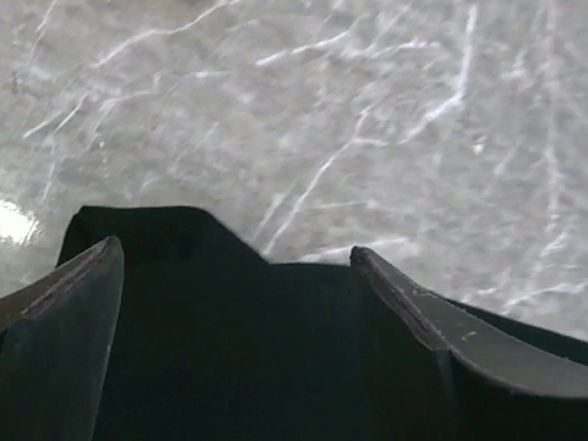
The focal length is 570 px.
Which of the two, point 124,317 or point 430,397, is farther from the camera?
point 124,317

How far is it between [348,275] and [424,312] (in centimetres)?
25.6

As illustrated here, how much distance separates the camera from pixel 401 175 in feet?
1.323

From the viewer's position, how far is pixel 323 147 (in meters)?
0.372

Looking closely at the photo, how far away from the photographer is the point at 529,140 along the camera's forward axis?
1.585 ft

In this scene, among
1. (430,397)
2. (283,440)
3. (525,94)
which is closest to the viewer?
(430,397)

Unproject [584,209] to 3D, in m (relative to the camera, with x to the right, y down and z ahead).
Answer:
(0.253, -0.010, 0.507)

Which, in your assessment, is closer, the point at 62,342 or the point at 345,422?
the point at 62,342

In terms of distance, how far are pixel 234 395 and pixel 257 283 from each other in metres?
0.063

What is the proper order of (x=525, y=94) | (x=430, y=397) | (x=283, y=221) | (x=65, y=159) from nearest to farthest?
(x=430, y=397), (x=65, y=159), (x=283, y=221), (x=525, y=94)

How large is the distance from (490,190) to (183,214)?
0.255 metres

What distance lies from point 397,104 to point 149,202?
201mm

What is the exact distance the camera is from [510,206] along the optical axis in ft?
1.502

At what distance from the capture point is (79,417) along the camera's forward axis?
116 millimetres

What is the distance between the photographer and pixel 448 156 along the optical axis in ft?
1.412

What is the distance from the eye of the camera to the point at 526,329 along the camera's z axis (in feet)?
1.454

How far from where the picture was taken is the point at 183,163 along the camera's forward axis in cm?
31.9

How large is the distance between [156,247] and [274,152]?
0.098 m

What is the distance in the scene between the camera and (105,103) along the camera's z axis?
0.300 m

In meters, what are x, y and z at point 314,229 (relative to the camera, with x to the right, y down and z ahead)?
(0.013, 0.006, 0.359)

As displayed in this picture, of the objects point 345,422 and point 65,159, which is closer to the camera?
point 65,159

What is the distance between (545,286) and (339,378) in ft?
0.705

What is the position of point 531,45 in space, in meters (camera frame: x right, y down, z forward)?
(0.210, -0.156, 0.505)
